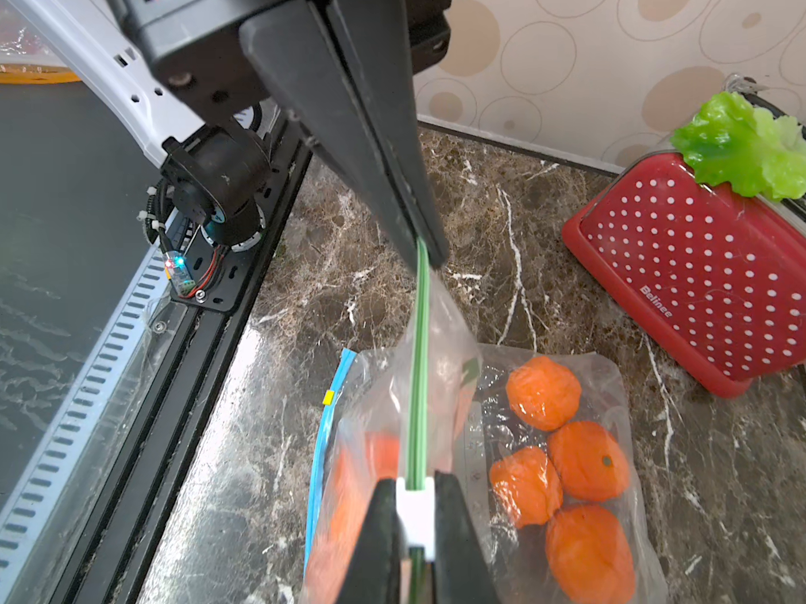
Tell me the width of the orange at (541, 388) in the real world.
6.9 cm
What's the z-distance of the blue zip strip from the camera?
42.7 cm
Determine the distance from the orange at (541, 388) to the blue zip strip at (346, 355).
20.8 cm
